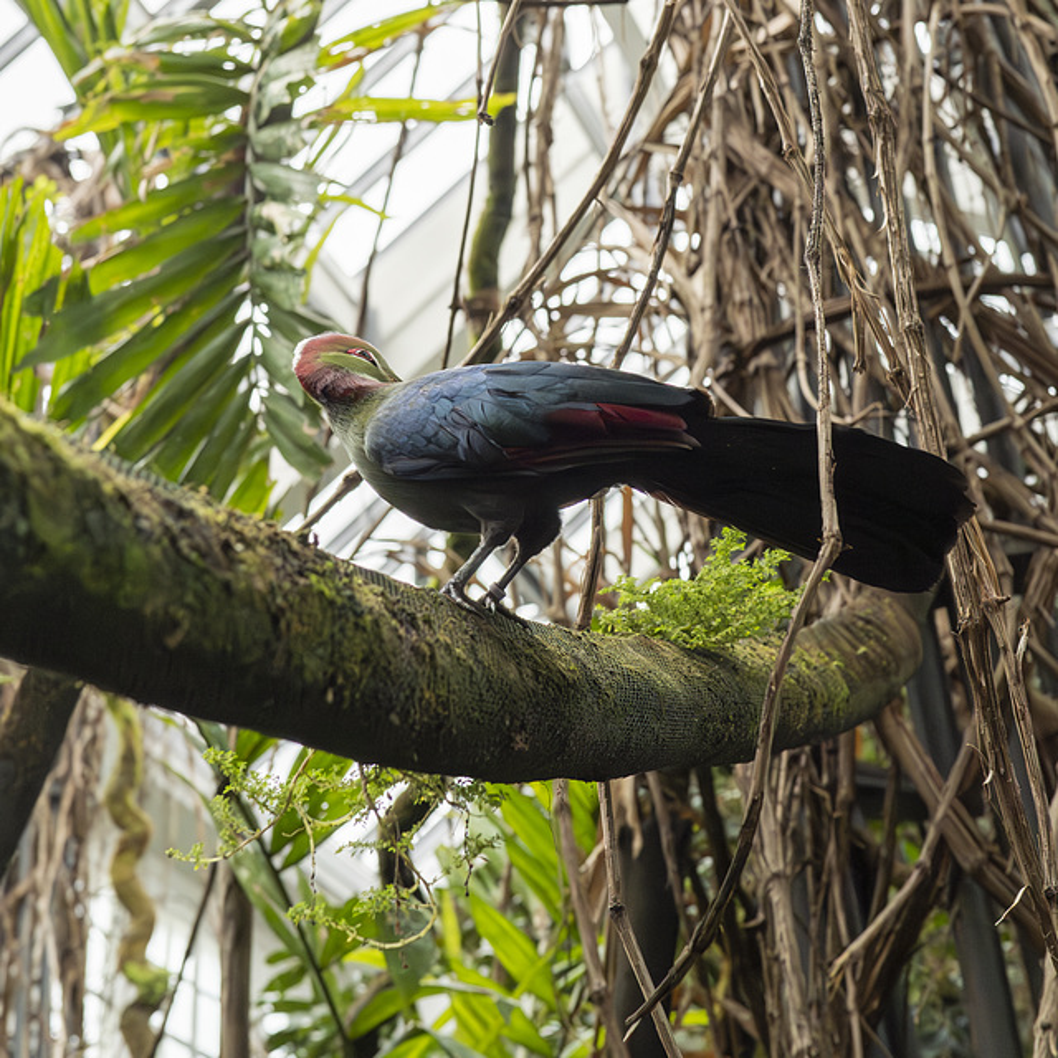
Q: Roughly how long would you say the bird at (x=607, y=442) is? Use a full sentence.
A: The longest measurement of the bird at (x=607, y=442) is around 42.0cm.
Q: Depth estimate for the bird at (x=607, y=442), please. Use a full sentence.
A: From where the picture was taken, the bird at (x=607, y=442) is about 109.0cm away.
